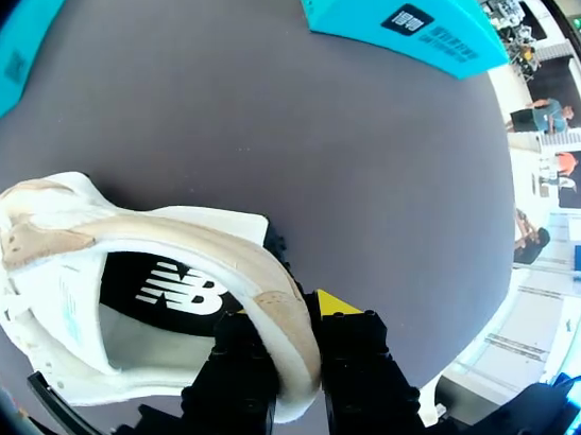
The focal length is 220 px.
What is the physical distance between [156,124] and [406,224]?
29.6cm

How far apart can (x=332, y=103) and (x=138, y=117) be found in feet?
0.646

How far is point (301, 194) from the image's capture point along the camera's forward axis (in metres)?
0.209

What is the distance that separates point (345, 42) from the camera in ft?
0.704

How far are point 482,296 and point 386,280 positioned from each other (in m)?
0.383

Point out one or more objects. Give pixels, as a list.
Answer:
- heel collar [266,297]
- dark insole [174,293]

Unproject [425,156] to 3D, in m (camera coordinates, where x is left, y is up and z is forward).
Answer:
(-0.187, 0.084, 0.262)

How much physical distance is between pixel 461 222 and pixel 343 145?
0.864 ft

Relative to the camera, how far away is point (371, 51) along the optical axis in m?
0.227

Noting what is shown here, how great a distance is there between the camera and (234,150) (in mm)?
187

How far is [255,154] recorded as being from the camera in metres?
0.193

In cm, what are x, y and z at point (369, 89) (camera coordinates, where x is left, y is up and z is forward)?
(-9.4, 15.5, 22.7)

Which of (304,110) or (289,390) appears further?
(304,110)

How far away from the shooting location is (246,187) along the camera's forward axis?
193mm

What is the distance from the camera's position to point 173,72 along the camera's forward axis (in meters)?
0.161

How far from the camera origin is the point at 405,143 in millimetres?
248

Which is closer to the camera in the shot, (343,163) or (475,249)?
(343,163)
